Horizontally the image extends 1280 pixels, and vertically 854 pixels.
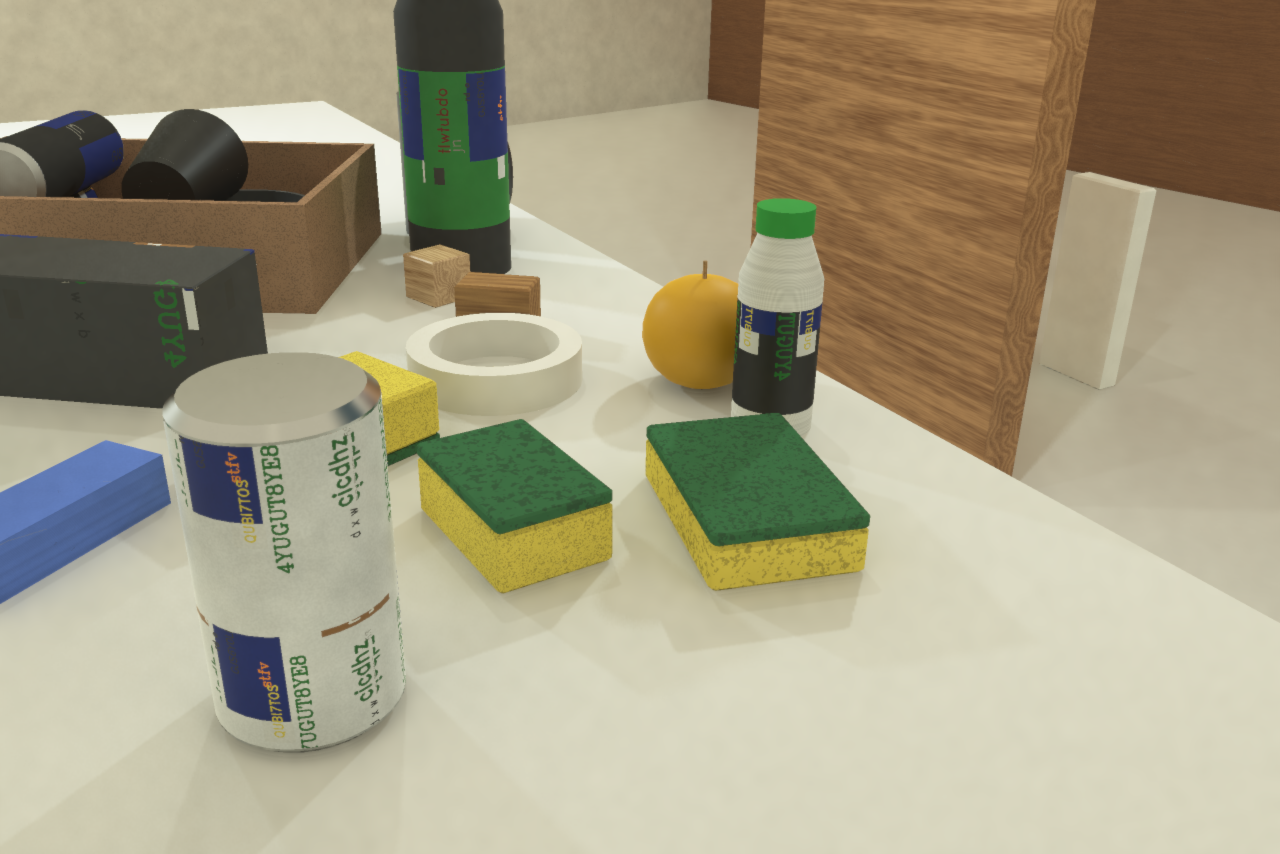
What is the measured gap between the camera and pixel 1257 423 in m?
2.147

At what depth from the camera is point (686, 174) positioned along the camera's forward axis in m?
3.946

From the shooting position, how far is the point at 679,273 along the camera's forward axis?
115.18 inches

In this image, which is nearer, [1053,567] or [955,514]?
[1053,567]

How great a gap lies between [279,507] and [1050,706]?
27.7 cm

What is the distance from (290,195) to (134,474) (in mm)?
448

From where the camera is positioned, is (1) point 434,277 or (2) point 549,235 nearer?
(1) point 434,277

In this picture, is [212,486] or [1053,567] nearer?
[212,486]

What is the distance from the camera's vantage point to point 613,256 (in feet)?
10.010

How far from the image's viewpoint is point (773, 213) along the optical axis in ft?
1.853

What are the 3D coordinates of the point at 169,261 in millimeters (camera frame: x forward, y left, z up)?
(636, 263, 93)

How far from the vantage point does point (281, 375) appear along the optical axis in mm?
365

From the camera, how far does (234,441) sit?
12.97 inches

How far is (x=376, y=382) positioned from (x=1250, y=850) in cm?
31.1

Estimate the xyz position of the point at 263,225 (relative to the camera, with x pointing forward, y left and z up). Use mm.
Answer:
(749, 248, 133)

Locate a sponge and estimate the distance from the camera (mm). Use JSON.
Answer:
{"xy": [515, 504], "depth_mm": 469}

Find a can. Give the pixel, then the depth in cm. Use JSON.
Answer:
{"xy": [290, 546], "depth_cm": 34.6}

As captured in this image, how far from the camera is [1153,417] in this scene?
2164mm

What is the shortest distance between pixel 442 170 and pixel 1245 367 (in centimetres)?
213.8
